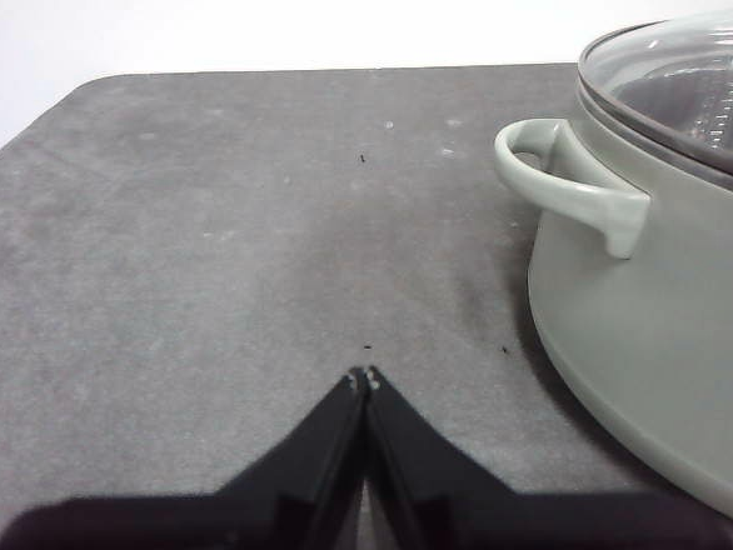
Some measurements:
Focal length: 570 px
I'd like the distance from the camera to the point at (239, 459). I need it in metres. ~0.254 metres
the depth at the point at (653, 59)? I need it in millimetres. ~286 millimetres
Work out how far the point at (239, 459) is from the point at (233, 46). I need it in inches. ~24.0 inches
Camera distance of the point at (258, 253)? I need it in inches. ~15.3 inches
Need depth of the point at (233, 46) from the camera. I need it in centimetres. ~72.3 centimetres
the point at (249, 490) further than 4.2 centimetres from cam yes
